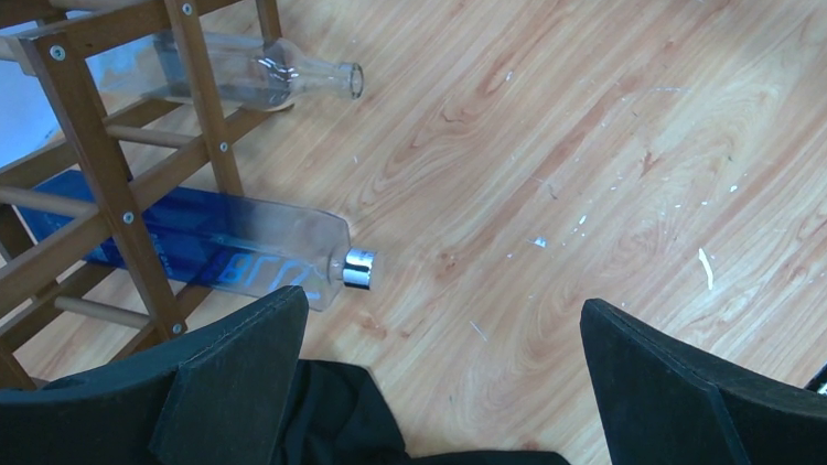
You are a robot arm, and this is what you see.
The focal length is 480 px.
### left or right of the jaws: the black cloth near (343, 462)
The answer is left.

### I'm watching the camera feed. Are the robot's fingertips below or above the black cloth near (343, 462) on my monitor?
In the picture, the robot's fingertips are above the black cloth near (343, 462).

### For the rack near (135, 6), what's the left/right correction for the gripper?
Looks like 20cm to the left.

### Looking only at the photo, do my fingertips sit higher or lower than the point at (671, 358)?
In the photo, the fingertips appear higher than the point at (671, 358).

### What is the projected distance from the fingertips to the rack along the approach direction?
22cm along the approach axis.

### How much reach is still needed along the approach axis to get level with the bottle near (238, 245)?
Around 15cm to go.

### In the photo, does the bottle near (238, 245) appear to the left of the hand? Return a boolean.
true

